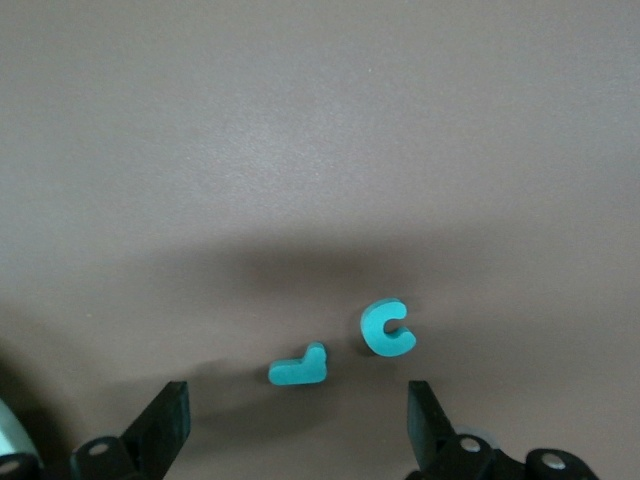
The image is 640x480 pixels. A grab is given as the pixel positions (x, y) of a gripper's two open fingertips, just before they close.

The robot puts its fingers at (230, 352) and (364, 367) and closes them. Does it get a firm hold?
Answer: Yes

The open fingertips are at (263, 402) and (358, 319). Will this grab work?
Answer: No

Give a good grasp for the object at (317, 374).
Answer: [[247, 367], [347, 356]]

